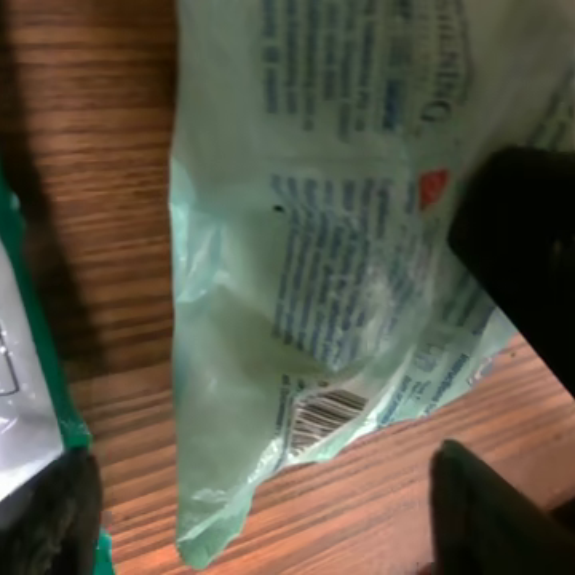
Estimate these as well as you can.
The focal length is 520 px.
Query: Before grasping the packet @ (355,98), what lateral and vertical alignment move is needed?
Result: 1.2 cm right; 6.5 cm up
